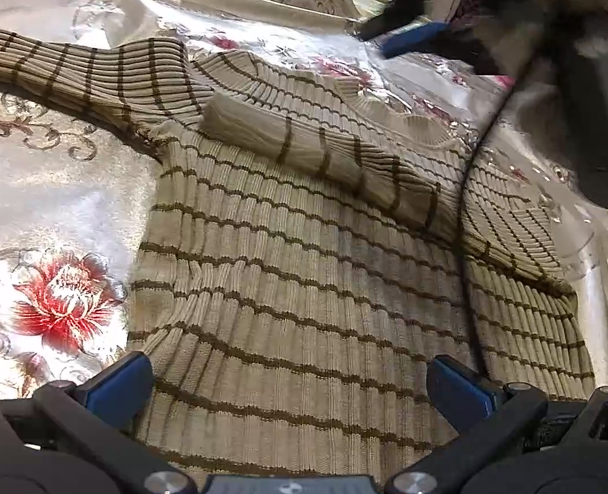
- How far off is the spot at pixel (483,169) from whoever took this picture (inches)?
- Roughly 17.1 in
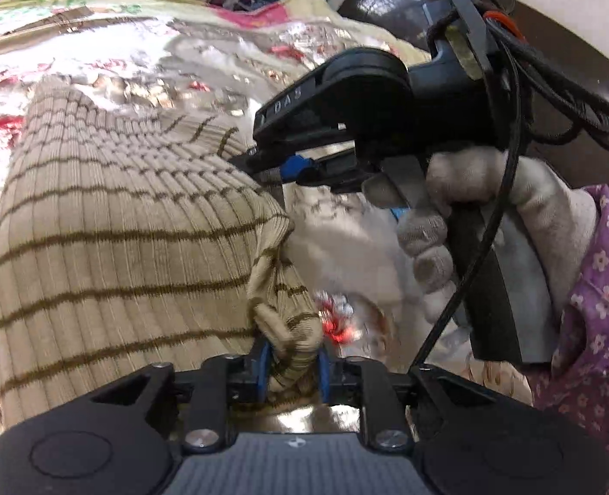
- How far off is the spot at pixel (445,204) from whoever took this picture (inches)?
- Roughly 5.5 in
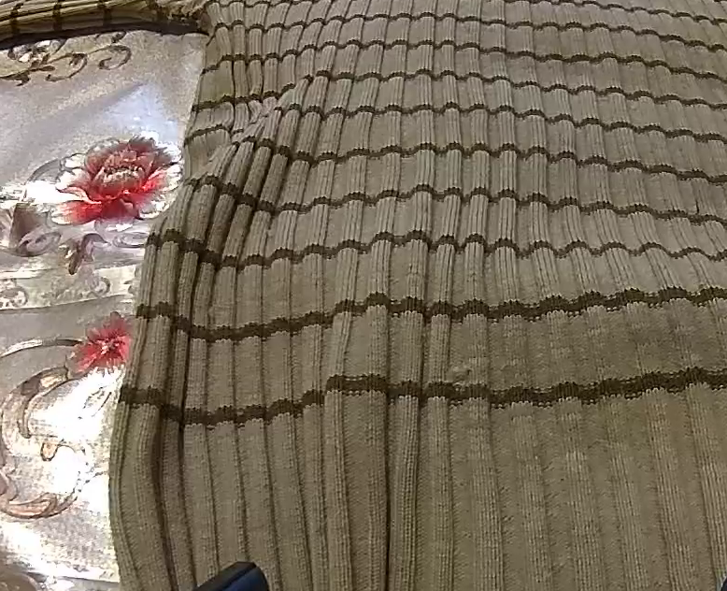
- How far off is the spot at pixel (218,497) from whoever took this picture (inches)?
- Roughly 6.8 in
